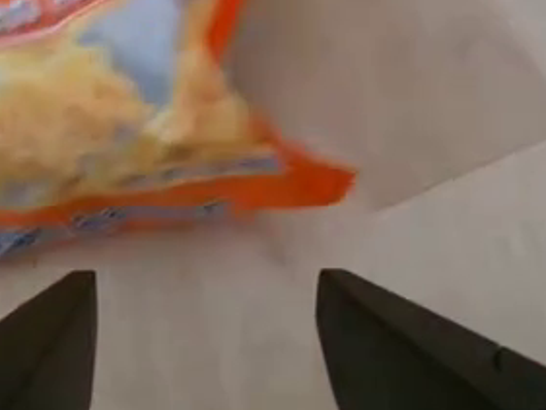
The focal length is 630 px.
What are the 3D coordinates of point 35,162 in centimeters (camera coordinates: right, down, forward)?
(-4.9, -0.9, 12.4)

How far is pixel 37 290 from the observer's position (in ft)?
0.510

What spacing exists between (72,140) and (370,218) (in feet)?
0.227

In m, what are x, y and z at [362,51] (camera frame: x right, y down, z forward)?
(0.021, -0.039, 0.164)

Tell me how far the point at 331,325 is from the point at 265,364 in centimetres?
4.3

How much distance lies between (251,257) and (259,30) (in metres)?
0.063

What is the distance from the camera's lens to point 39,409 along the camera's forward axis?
0.067 metres

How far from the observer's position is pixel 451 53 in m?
0.160

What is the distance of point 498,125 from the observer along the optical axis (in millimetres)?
153

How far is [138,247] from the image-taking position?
15.5 centimetres

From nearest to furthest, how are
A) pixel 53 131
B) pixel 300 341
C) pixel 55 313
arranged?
pixel 55 313, pixel 53 131, pixel 300 341

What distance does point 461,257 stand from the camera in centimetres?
14.5

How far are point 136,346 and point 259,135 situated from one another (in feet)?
0.195

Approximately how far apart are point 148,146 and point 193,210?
1.21 inches

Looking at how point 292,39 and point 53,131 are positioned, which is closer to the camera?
point 53,131

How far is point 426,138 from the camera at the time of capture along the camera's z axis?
15.4cm

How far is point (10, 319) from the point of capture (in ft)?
0.257

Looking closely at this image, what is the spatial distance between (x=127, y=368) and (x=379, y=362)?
3.07 inches

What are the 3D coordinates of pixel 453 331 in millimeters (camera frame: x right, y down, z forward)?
(22, 16, 86)

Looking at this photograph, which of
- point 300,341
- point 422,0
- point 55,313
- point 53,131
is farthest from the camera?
point 422,0

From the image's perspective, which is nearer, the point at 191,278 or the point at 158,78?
the point at 158,78

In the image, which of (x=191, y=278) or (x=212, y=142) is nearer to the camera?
(x=212, y=142)

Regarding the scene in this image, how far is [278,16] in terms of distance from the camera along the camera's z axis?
0.171 m
